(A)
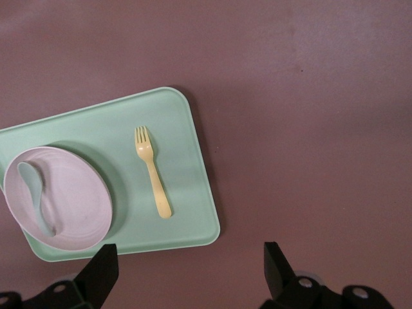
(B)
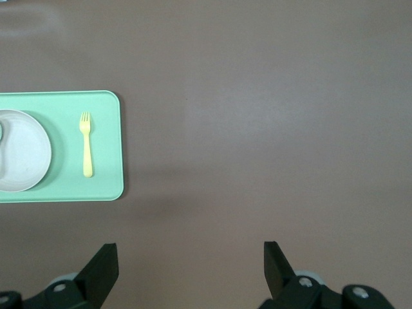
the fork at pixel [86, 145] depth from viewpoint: 0.60 metres
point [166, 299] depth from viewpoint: 0.64 metres
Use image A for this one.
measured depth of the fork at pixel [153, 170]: 0.40 metres
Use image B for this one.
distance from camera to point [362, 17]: 0.57 metres
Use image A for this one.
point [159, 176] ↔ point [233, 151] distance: 0.13 metres
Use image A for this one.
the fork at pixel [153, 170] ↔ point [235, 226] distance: 0.16 metres
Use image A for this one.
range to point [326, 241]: 0.40 metres
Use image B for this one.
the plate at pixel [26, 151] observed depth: 0.60 metres
